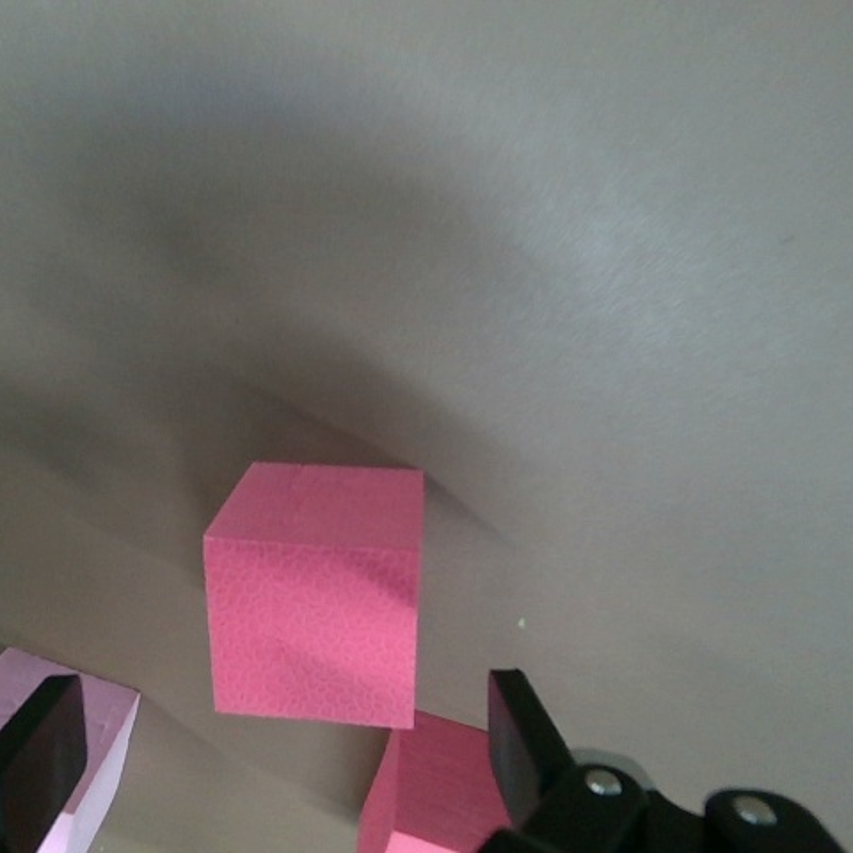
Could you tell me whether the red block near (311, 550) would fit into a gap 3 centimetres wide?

No

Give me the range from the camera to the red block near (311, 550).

Around 18.7 centimetres

